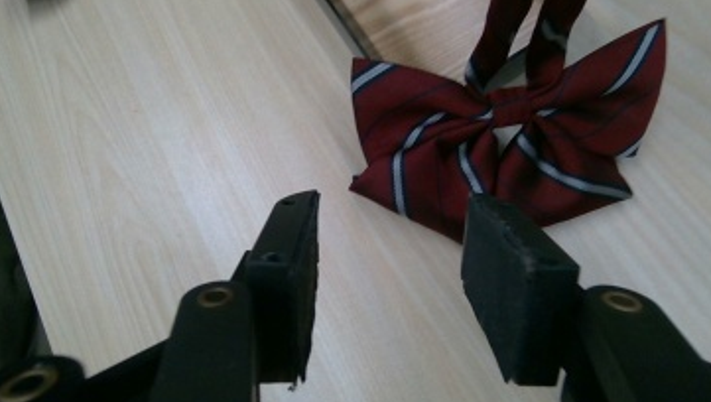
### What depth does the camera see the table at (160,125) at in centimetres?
~24.8 cm

